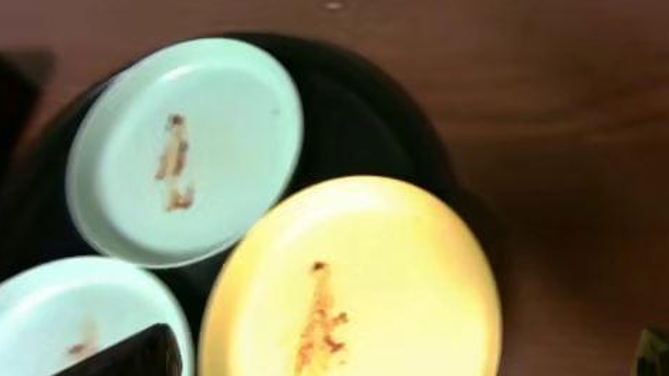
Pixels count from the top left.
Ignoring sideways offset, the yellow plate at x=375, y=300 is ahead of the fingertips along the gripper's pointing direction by 15.8 cm.
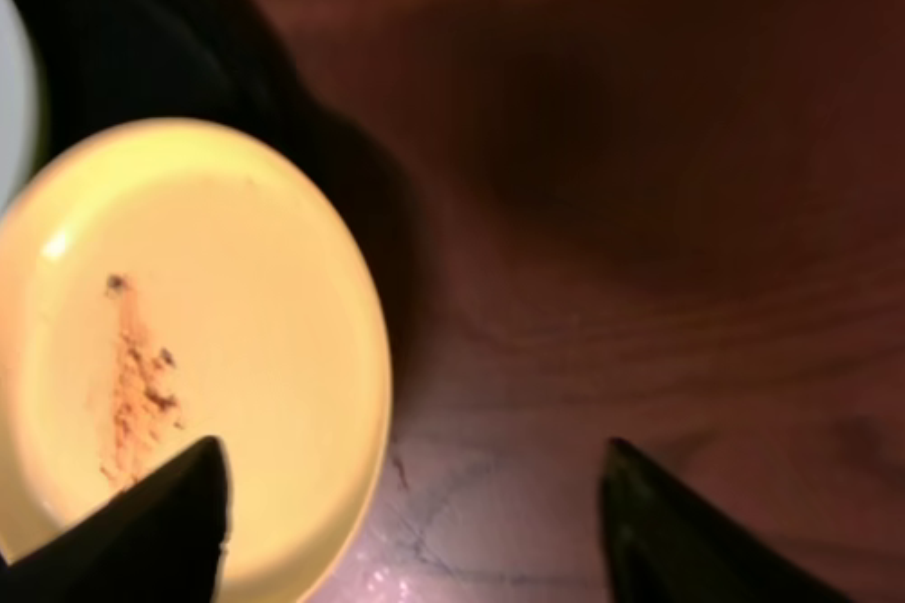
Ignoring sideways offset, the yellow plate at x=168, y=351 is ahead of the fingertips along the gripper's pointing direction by 12.3 cm.
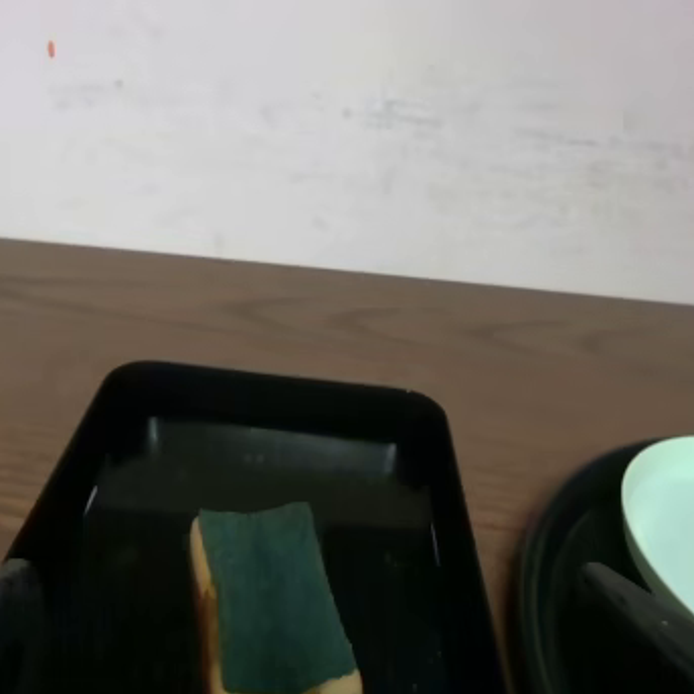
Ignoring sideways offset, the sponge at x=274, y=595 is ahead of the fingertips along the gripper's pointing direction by 12.0 cm.
